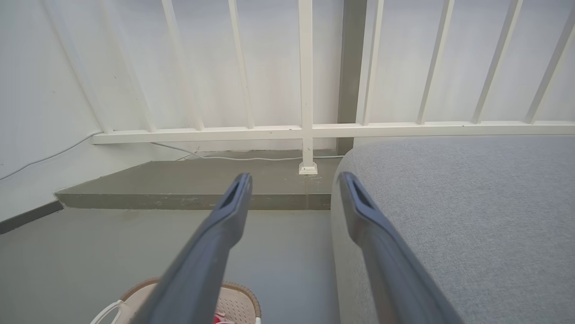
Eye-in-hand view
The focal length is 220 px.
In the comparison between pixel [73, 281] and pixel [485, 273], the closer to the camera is pixel [485, 273].
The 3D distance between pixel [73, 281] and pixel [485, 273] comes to 925 mm.
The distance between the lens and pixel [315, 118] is 1009 mm.
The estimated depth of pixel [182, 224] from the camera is 760 mm.
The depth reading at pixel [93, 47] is 740 mm.
